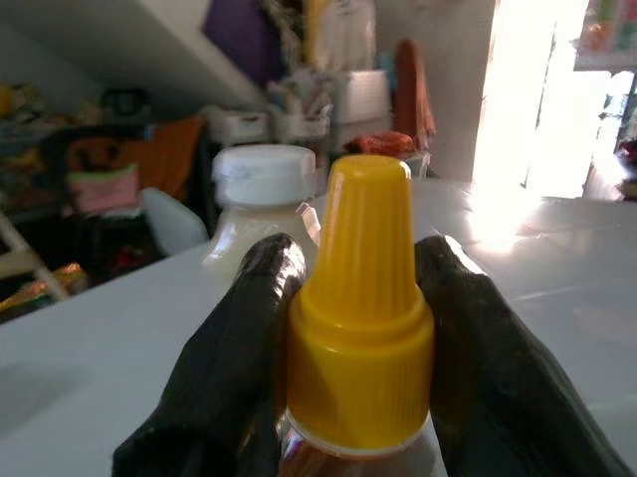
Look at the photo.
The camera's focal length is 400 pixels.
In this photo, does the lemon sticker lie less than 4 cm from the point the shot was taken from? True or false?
Not in this picture.

From where this photo was taken, how far away is pixel <266, 201>, in cm? Number only.
12.3

Using depth, how far is pixel <375, 301> from pixel <363, 452>, in cm? Number only.
2.8

Find a yellow-capped bottle. Give the pixel, then the depth in cm.
<359, 307>, 6.7 cm

